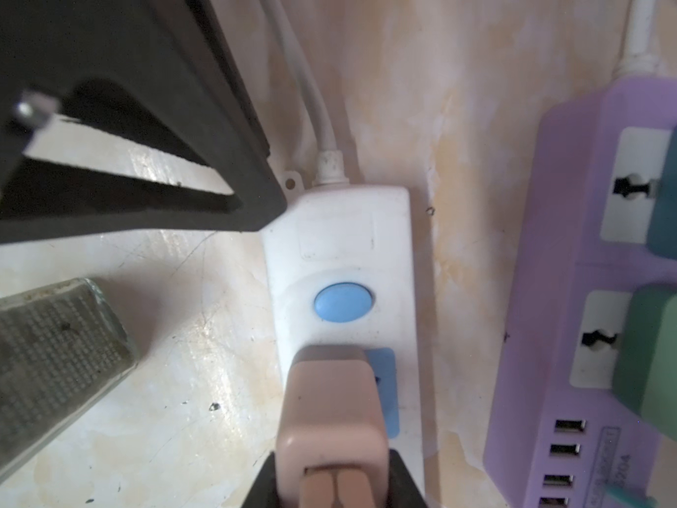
Q1. Would light from a torch held at the round blue button located at (x=342, y=303) have to travel left or right across the picture to reach the purple power strip located at (x=553, y=306)?
A1. right

Q2. To push the purple power strip located at (x=553, y=306) off the nearer of the photo's left and right edges, which side of it do I poke, left or right?
A2. left

Q3. Sorting objects by depth in ascending order, with depth measured from the camera, which comes last, the pink plug or the purple power strip located at (x=553, y=306)?
A3. the purple power strip

